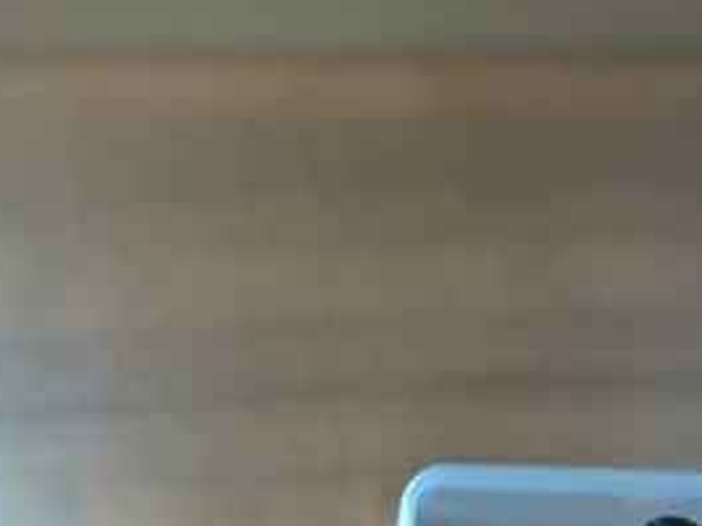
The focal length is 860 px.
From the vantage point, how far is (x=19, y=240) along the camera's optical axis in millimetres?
518

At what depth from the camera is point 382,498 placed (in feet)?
1.555

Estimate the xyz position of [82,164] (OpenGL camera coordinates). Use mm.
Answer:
(-178, 65, -546)

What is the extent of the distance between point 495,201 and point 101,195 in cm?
25.4

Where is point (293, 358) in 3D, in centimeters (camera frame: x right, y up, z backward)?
(-3.6, -5.6, -50.4)

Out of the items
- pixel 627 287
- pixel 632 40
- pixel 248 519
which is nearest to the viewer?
pixel 248 519

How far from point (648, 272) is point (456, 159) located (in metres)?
0.137

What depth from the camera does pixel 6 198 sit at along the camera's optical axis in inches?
20.85

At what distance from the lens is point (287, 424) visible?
486mm

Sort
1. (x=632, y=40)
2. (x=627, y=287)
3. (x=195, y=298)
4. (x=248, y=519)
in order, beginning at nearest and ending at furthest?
(x=248, y=519), (x=195, y=298), (x=627, y=287), (x=632, y=40)

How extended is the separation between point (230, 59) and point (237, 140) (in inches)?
2.47

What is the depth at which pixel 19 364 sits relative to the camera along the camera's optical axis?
48.3cm

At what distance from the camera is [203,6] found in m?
0.535

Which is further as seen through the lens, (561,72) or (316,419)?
(561,72)

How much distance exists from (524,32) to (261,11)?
17.6 centimetres

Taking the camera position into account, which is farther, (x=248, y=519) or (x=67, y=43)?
(x=67, y=43)

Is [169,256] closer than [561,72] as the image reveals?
Yes

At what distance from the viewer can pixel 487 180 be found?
0.572 meters

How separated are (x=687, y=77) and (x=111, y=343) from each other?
0.432 metres

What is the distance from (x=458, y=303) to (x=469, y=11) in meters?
0.189

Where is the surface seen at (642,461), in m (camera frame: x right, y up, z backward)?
(0.159, -0.110, -0.499)

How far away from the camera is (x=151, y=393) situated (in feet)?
1.591

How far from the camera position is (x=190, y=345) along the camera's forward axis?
0.501m
